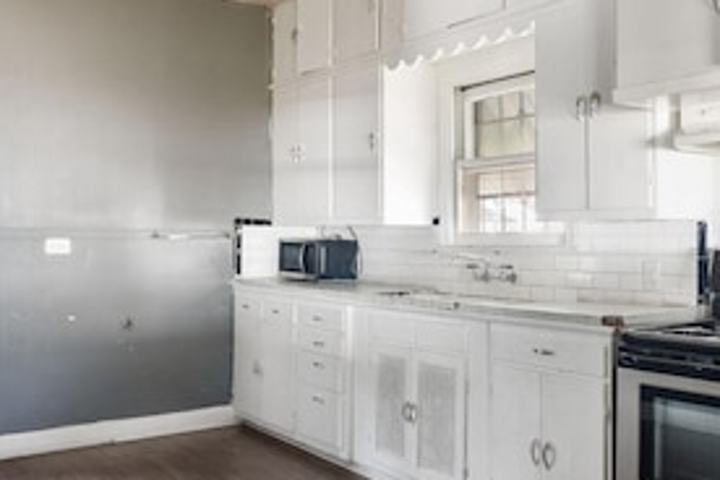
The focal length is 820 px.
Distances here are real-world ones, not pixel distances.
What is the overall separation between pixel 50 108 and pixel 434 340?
2703mm

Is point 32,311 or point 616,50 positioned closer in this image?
point 616,50

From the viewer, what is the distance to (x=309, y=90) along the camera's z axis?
516cm

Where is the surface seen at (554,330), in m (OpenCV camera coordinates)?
(0.73, 0.34, 2.98)

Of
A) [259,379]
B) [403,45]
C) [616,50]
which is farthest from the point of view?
[259,379]

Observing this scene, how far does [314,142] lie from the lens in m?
5.07

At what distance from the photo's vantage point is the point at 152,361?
5147 millimetres

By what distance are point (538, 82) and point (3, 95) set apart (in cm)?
300

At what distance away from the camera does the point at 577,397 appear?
2.89m

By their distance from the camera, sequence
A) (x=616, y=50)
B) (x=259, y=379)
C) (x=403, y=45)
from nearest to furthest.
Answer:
1. (x=616, y=50)
2. (x=403, y=45)
3. (x=259, y=379)

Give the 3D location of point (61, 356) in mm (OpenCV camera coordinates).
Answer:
(-1694, 671, 4855)

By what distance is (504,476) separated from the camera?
10.6 ft

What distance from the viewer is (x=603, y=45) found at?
123 inches

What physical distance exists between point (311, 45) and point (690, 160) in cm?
274

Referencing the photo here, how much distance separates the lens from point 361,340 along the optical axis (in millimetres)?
4151

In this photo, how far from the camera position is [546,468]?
302 centimetres

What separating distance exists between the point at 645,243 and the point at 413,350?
115 cm

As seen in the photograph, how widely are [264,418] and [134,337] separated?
927mm

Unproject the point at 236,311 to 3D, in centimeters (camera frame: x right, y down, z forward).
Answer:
(-79, 47, 541)

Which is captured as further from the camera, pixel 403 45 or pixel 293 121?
pixel 293 121

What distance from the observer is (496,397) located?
10.7ft

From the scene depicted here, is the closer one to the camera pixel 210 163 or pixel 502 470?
pixel 502 470

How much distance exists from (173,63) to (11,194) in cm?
126
